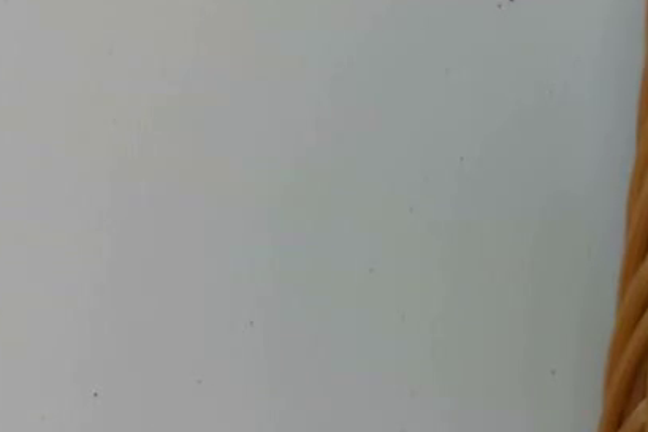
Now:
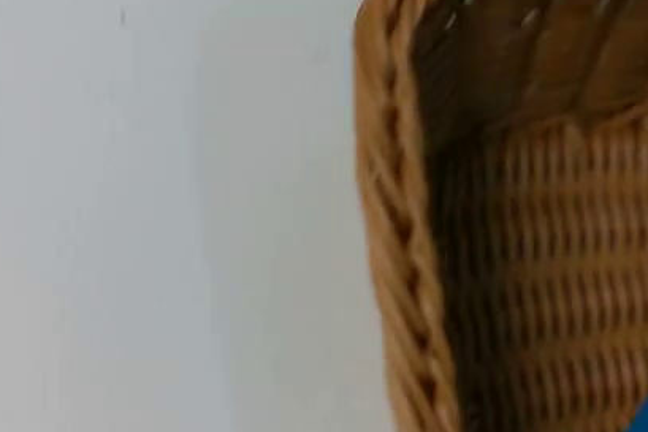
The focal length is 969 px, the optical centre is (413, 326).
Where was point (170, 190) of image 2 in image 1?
out of view
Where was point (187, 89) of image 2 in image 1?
out of view
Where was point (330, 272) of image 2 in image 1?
out of view
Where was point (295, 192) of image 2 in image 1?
out of view
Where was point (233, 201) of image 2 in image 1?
out of view
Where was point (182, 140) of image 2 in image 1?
out of view
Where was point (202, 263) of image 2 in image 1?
out of view
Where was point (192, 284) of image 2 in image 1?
out of view
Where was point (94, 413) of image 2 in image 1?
out of view
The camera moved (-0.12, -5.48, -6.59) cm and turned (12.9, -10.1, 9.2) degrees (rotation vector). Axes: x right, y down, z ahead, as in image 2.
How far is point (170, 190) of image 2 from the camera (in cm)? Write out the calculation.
Same point in image 1: out of view, so can't triangulate
Estimated depth: about 27.6 cm
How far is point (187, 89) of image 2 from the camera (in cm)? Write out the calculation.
Same point in image 1: out of view, so can't triangulate
Estimated depth: about 27.9 cm
